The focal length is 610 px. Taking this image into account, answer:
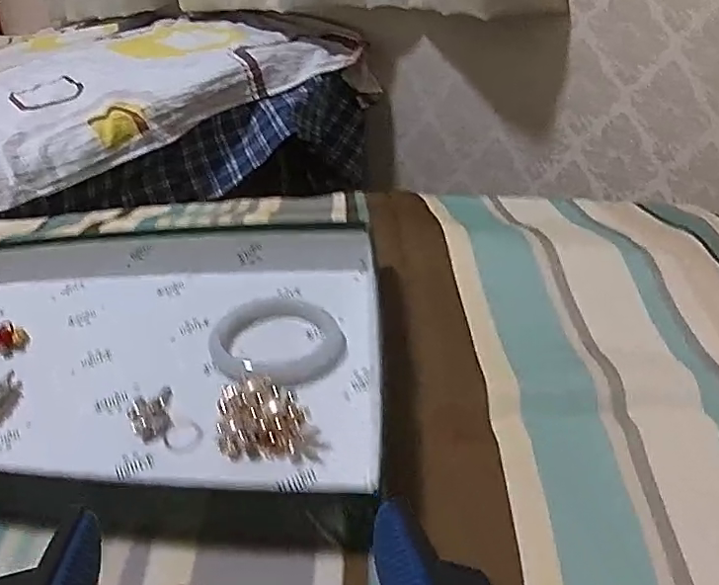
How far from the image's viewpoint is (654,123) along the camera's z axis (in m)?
0.737

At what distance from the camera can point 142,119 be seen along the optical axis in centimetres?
78.7

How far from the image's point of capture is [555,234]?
42.0 centimetres

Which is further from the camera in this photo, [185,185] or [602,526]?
[185,185]

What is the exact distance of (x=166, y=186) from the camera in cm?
86.3

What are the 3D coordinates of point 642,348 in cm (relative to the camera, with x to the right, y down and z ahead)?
(16.3, 2.6, 31.8)

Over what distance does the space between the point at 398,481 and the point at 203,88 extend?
752 mm

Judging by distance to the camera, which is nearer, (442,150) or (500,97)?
(500,97)

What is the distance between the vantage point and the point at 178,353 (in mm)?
314

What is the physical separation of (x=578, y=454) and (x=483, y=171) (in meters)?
0.781

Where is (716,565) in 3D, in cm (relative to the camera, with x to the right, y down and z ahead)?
(15.3, 10.2, 19.8)

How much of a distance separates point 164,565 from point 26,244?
273 millimetres

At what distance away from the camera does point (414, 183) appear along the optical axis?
1.098 m

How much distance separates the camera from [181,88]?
32.65 inches

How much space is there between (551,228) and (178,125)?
58.4 centimetres

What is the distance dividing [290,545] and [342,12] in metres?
0.996

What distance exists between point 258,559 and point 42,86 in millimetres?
891

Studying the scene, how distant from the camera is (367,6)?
917 mm

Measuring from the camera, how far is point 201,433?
0.263m

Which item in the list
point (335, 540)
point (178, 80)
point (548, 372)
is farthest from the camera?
point (178, 80)

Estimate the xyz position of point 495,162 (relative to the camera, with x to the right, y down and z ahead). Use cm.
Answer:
(22.5, -21.1, 95.4)

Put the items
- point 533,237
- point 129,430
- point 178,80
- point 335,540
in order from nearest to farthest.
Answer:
point 335,540
point 129,430
point 533,237
point 178,80

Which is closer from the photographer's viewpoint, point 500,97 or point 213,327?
point 213,327
